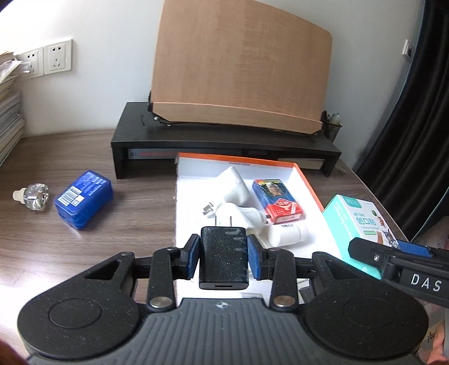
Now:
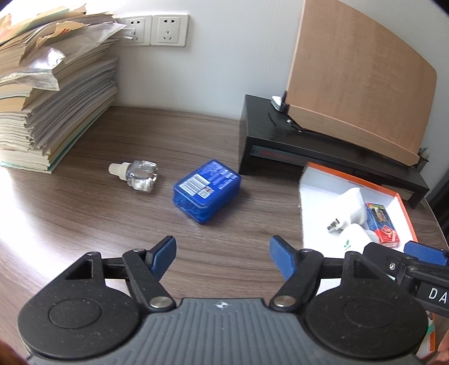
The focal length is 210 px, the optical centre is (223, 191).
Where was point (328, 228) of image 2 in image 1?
[204, 213]
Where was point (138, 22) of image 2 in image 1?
[33, 55]
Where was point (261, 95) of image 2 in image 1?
[141, 99]
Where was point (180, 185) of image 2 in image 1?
[58, 199]
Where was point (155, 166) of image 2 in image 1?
[44, 186]
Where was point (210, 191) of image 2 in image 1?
[81, 198]
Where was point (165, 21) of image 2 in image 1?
[54, 49]
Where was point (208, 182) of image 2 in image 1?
[80, 192]
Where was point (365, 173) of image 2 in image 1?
[247, 151]
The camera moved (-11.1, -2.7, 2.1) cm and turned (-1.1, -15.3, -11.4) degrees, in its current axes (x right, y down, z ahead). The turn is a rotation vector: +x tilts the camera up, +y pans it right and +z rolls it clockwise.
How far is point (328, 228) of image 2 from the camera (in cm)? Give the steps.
In image 1: (204, 213)
Lens distortion: too large to triangulate
Depth by eye: about 28.7 cm
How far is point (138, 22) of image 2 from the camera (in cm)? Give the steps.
In image 1: (33, 55)
Lens distortion: too large to triangulate
Depth by eye: about 33.1 cm
